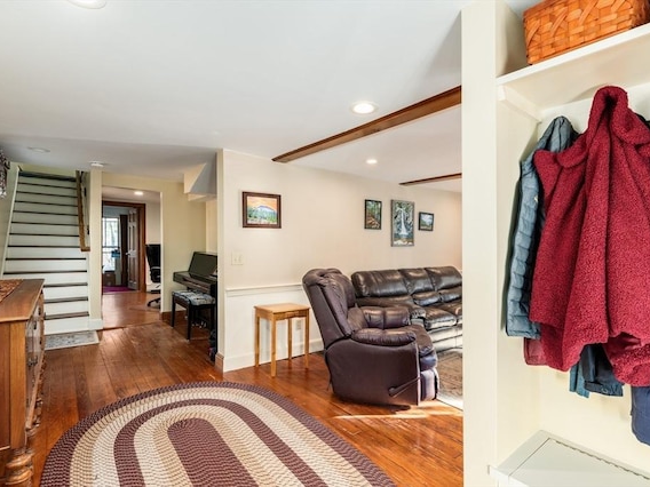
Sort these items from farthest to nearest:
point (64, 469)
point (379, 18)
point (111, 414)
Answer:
point (111, 414) → point (64, 469) → point (379, 18)

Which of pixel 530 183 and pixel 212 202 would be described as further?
pixel 212 202

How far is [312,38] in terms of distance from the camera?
152cm

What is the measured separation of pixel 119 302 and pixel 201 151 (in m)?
5.02

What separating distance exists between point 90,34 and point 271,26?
780 mm

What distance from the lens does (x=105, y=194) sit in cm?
690

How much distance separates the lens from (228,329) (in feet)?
11.2

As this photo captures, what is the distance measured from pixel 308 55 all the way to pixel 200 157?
241cm

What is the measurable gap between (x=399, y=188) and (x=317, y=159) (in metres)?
1.87

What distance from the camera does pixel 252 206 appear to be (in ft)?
11.7

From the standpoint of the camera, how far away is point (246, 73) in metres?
1.84

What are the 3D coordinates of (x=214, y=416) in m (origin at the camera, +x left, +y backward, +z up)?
(0.77, -2.42, -1.20)

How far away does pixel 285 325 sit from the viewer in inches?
150

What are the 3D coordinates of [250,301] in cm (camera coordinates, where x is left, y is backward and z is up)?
(77, -357, -59)

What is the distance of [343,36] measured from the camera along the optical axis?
1.50 meters

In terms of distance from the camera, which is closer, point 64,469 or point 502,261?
point 502,261

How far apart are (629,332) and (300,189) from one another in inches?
135

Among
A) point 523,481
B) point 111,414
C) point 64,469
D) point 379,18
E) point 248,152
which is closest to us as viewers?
point 523,481

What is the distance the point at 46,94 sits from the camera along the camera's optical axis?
2.10 metres

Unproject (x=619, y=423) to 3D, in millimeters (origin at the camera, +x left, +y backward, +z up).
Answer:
(-970, -1150, -593)

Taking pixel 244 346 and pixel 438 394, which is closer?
pixel 438 394

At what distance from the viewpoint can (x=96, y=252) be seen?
4.85 m

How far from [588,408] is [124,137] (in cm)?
353
